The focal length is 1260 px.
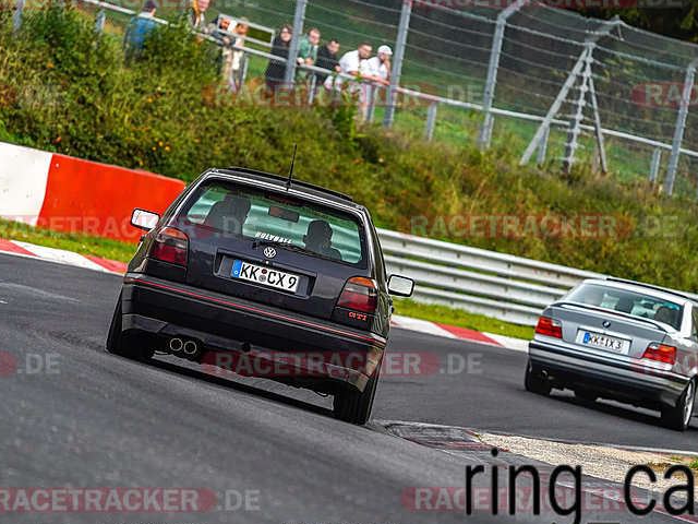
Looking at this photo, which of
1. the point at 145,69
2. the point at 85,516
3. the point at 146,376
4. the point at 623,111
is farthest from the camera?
the point at 623,111

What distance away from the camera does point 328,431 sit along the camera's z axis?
7.10 metres

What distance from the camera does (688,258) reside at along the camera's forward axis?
2519cm

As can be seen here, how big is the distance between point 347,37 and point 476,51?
2421mm

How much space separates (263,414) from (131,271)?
61.2 inches

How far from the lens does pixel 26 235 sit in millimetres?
15214

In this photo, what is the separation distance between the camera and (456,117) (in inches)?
963

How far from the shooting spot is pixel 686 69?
24647 mm

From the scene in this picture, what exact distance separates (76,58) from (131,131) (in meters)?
1.67

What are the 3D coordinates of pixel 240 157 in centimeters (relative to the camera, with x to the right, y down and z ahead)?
(-180, -173, 2088)

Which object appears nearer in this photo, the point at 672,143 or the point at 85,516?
the point at 85,516

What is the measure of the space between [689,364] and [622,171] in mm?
13821

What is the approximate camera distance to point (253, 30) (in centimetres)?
2189

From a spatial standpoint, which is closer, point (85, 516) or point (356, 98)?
point (85, 516)

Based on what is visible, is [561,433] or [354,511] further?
[561,433]

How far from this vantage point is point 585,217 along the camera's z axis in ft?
81.0

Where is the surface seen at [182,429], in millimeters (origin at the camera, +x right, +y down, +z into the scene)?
(-792, 797, 5988)

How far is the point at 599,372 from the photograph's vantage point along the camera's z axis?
1285cm

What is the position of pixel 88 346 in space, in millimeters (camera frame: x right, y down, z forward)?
(-1761, 572, 8508)

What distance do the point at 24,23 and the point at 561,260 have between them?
10455mm

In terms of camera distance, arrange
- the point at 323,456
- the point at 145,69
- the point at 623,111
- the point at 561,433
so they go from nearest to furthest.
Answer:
the point at 323,456
the point at 561,433
the point at 145,69
the point at 623,111

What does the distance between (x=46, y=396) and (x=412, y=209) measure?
667 inches

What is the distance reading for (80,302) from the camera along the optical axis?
1131 centimetres
